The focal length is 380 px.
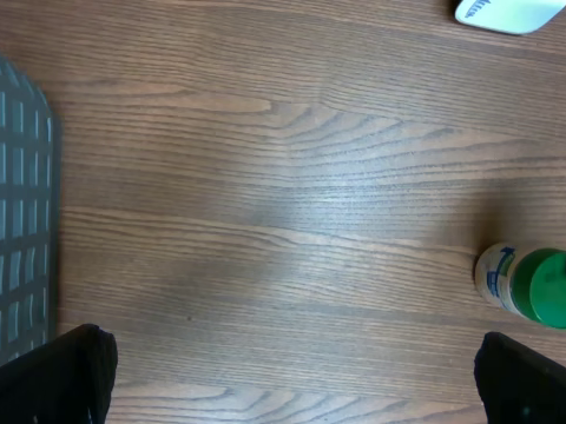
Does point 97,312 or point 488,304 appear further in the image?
point 488,304

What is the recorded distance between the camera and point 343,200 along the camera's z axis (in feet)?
1.24

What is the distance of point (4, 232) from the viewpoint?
0.830ft

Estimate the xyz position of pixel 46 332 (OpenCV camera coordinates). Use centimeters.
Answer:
(-20.1, 10.3, 32.9)

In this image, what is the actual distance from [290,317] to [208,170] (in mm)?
165

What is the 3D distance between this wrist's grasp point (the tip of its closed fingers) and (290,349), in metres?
0.30

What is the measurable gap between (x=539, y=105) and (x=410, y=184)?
0.16m

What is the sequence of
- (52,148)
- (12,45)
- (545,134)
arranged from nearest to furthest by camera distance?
(52,148) < (12,45) < (545,134)

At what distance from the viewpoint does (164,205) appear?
367mm

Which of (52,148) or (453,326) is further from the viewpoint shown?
(453,326)

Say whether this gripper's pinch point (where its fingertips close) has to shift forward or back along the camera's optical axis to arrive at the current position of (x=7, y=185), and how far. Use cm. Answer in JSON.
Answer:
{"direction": "forward", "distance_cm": 16.2}

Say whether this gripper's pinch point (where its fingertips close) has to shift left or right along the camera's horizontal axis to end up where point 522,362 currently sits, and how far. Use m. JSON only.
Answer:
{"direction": "right", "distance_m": 0.048}

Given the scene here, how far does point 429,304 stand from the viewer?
0.39 meters

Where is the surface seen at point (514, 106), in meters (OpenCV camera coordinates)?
(0.239, -0.109, 0.386)

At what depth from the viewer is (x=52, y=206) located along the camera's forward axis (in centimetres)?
33.9

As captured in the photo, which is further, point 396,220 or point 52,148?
point 396,220

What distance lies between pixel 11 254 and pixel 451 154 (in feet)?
1.26

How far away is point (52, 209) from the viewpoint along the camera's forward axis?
0.34 meters

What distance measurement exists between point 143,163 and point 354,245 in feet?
0.72

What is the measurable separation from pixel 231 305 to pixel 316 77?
0.780 feet

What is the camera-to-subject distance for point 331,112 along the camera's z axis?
37.5 centimetres

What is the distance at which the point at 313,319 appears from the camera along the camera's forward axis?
380 mm

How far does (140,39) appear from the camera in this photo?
362mm

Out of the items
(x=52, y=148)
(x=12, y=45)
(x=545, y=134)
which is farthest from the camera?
(x=545, y=134)

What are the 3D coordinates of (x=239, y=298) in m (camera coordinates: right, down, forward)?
(-0.042, 0.084, 0.374)

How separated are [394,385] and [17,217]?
1.199ft

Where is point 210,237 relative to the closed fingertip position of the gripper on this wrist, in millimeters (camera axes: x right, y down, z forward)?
(-71, -10, 276)
